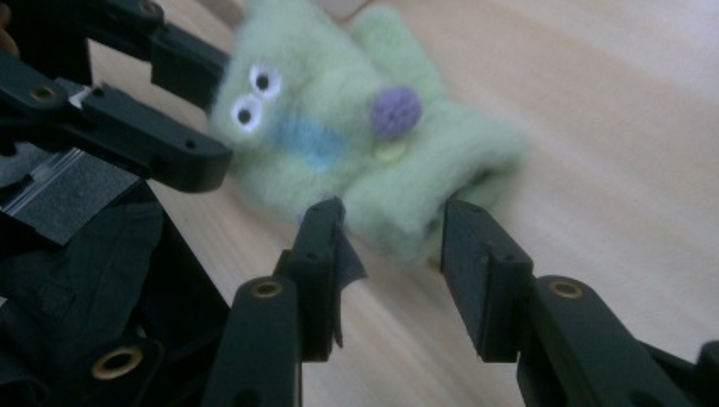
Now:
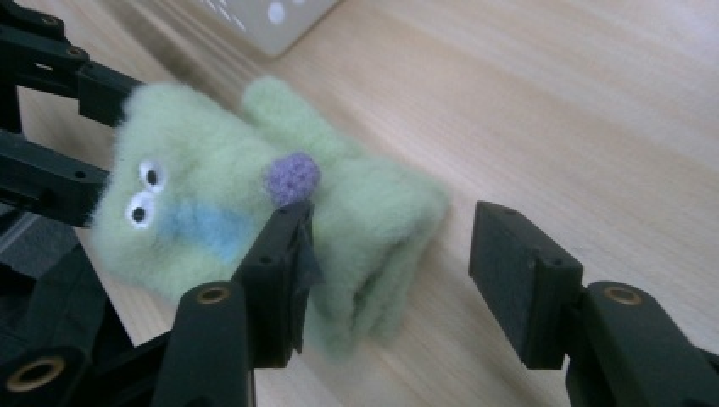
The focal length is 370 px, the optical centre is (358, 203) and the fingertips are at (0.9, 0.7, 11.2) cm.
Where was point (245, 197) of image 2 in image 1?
[348, 120]
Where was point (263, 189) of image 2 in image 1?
[366, 115]
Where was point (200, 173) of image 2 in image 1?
[312, 89]
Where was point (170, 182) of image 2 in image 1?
[285, 92]
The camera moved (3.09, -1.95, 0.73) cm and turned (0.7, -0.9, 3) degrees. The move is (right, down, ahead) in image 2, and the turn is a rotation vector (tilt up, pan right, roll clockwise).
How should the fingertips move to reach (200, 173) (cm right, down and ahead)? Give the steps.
In image 1: (312, 89)
Lens distortion: small
Corrected for the turn = (312, 89) rotated by (-0.7, 0.9, -3) degrees = (312, 97)
Parallax in x = 312 - 200 = 112 px
Pixels from centre = 312 - 358 = -46 px
Depth = (focal length * move right - pixels from centre * move ahead) / parallax = (370 * 3.09 - (-46) * 0.73) / 112 = (1143.3 - (-33.58)) / 112 = 1176.88 / 112 = 10.5 cm
Right of the camera = (x - centre x) * depth / focal length = (200 - 358) * 10.5 / 370 = -4.5 cm
Down from the camera = (y - centre y) * depth / focal length = (173 - 203) * 10.5 / 370 = -0.9 cm
From the fingertips = (right, down, depth) - fingertips = (-4.5, -0.9, 10.5) - (0.9, 0.7, 11.2) = (-5.4, -1.6, -0.7) cm
If I closed now, would that point be between the fingertips? no
